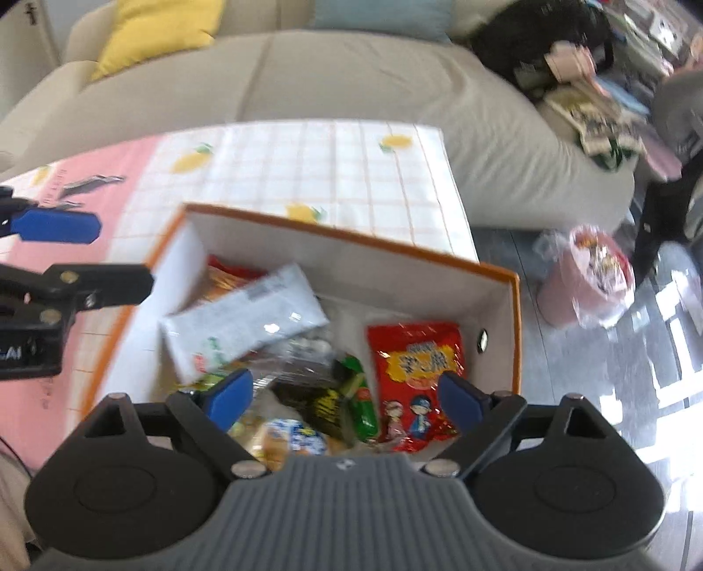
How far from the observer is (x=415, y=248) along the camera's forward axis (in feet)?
0.795

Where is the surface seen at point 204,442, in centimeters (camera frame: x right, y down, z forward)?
(-3.1, 3.2, 6.3)

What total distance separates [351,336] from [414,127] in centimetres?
40.7

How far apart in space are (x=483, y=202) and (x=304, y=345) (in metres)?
0.586

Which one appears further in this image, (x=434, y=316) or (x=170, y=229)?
(x=434, y=316)

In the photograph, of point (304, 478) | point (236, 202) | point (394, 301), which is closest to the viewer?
point (304, 478)

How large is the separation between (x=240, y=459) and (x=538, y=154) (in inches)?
30.57

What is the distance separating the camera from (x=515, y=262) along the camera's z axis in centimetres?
82.2

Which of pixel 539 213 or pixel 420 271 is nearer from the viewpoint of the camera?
pixel 420 271

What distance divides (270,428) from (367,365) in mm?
120

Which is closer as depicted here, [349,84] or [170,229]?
[170,229]

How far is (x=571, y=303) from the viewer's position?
0.679m

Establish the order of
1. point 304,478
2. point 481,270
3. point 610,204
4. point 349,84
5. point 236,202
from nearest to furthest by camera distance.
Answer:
point 304,478 < point 481,270 < point 236,202 < point 349,84 < point 610,204

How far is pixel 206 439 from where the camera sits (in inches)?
2.54

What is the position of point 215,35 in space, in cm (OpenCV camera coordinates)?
(-44.2, -88.2, 78.8)

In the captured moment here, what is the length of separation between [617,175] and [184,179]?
0.966 metres

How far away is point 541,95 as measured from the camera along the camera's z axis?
0.657m

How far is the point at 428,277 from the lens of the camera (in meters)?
0.270

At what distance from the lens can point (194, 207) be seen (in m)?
0.256

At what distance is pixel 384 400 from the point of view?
273mm

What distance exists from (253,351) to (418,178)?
33.9 cm

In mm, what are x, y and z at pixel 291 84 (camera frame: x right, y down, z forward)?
(-114, -440, 578)

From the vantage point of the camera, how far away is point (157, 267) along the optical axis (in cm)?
24.1
